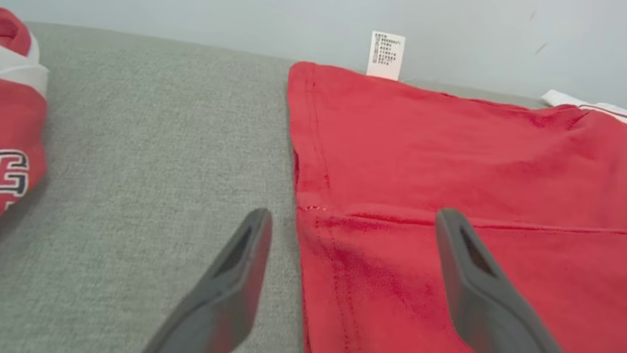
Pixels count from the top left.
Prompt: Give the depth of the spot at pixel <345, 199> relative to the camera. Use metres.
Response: approx. 0.194m

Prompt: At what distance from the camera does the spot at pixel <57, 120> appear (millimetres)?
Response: approx. 216mm

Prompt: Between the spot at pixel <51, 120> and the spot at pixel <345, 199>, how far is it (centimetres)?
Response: approx. 15.2cm

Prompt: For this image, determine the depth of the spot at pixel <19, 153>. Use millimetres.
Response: approx. 164mm

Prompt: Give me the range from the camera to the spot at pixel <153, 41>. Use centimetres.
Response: approx. 32.4cm

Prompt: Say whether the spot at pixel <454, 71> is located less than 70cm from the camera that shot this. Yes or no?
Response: yes

